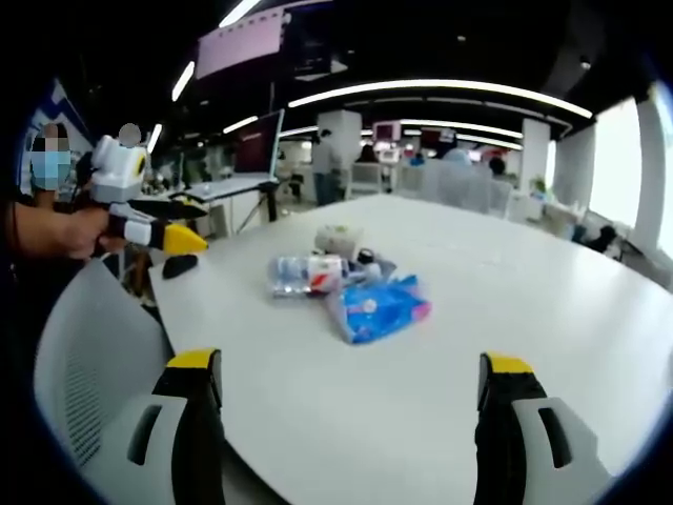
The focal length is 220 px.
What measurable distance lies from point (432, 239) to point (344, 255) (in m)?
0.315

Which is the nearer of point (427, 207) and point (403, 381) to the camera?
point (403, 381)

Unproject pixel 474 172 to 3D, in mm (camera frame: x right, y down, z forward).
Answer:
(765, -501, 1111)

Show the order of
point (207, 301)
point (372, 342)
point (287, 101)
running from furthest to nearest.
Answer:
point (287, 101) → point (207, 301) → point (372, 342)

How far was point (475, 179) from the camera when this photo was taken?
1.115m

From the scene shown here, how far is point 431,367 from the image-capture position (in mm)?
226

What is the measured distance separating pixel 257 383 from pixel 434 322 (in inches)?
9.88

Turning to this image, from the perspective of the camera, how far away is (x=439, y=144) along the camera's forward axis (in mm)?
2928

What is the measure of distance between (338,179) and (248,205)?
2.195 metres

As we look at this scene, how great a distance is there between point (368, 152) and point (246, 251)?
2891 millimetres

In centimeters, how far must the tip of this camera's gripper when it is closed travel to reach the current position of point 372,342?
15.4

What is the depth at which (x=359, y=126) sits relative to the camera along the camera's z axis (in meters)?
5.127

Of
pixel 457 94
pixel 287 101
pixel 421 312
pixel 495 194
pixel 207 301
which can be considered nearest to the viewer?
pixel 421 312

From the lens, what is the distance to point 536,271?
419mm

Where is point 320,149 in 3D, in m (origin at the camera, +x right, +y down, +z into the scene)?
(-0.495, -1.967, 3.809)

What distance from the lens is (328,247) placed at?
1.390 feet

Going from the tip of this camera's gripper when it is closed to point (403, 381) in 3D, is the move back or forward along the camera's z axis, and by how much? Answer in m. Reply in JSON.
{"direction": "forward", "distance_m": 0.084}

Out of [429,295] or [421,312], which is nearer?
[421,312]

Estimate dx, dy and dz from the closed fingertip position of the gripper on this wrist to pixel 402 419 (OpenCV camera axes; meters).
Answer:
(0.042, 0.103, 0.041)

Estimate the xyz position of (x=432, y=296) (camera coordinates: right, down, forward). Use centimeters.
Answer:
(14.7, 6.9, 35.8)

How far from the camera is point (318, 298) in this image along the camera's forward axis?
1.163 feet

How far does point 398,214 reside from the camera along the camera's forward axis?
0.846m

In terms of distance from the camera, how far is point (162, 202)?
0.770ft

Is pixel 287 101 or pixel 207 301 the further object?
pixel 287 101

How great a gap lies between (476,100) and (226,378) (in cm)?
563.1

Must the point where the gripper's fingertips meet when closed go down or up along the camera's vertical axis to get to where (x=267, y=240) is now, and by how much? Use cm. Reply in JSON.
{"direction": "up", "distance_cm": 9.7}

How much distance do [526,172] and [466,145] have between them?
1.667 metres
